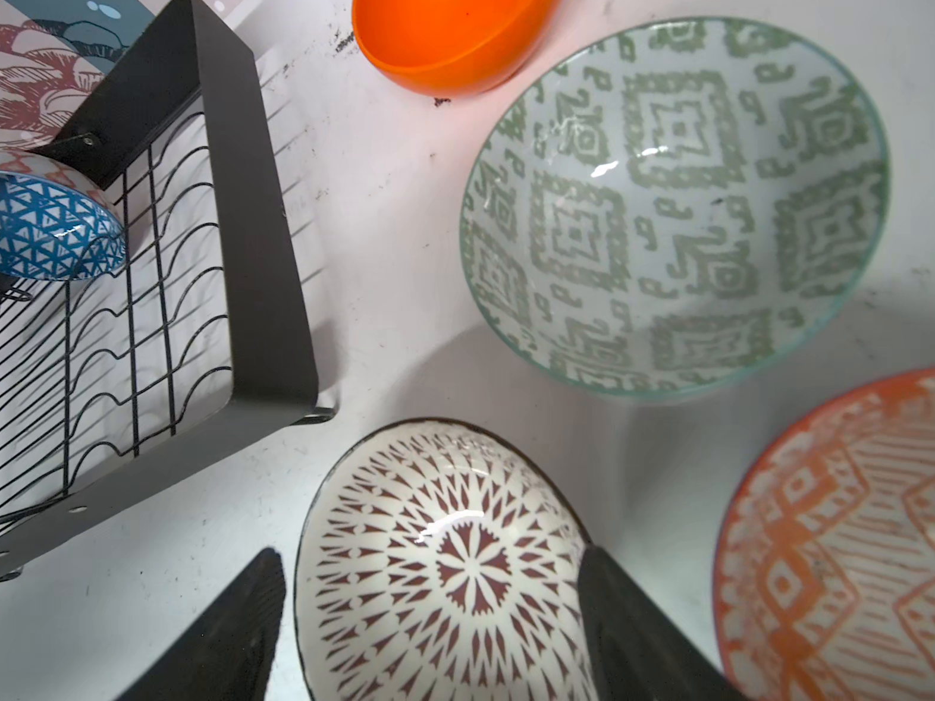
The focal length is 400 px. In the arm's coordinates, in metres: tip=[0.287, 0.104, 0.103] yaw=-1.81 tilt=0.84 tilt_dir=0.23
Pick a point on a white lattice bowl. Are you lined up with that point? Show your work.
White lattice bowl: at (420, 512)
Where the gripper would land if it went straight down: (520, 521)
Gap right in the image ≈ -0.044 m
Gap up in the image ≈ 0.000 m
Image right, in the arm's axes = (cos(yaw), sin(yaw)) = (cos(-1.81), sin(-1.81)) = (-0.237, -0.972)
Image up, in the arm's axes = (-sin(yaw), cos(yaw)) = (0.972, -0.237)
Move = gap right × image right + gap up × image up = -0.044 × (-0.237, -0.972) + 0.000 × (0.972, -0.237) = (0.010, 0.043) m
Target = tip + move = (0.287, 0.104) + (0.010, 0.043) = (0.297, 0.147) m
Length of the move = √(0.010² + 0.043²) = 0.044 m
Lined up (within 0.02 m)? 0.044 ≥ 0.02, so no
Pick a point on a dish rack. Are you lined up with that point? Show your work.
Dish rack: at (260, 235)
Where the gripper would land if it went straight down: (520, 521)
Gap right in the image ≈ -0.125 m
Gap up in the image ≈ 0.130 m
Image right, in the arm's axes = (cos(yaw), sin(yaw)) = (cos(-1.81), sin(-1.81)) = (-0.237, -0.972)
Image up, in the arm's axes = (-sin(yaw), cos(yaw)) = (0.972, -0.237)
Move = gap right × image right + gap up × image up = -0.125 × (-0.237, -0.972) + 0.130 × (0.972, -0.237) = (0.156, 0.091) m
Target = tip + move = (0.287, 0.104) + (0.156, 0.091) = (0.443, 0.195) m
Length of the move = √(0.156² + 0.091²) = 0.181 m
Lined up (within 0.02 m)? 0.181 ≥ 0.02, so no
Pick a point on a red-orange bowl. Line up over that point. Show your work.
Red-orange bowl: at (865, 544)
Where the gripper would land if it went straight down: (520, 521)
Gap right in the image ≈ 0.105 m
Gap up in the image ≈ 0.001 m
Image right, in the arm's axes = (cos(yaw), sin(yaw)) = (cos(-1.81), sin(-1.81)) = (-0.237, -0.972)
Image up, in the arm's axes = (-sin(yaw), cos(yaw)) = (0.972, -0.237)
Move = gap right × image right + gap up × image up = 0.105 × (-0.237, -0.972) + 0.001 × (0.972, -0.237) = (-0.024, -0.102) m
Target = tip + move = (0.287, 0.104) + (-0.024, -0.102) = (0.263, 0.002) m
Length of the move = √((-0.024)² + (-0.102)²) = 0.105 m
Lined up before the move (within 0.02 m)? 0.105 ≥ 0.02, so no
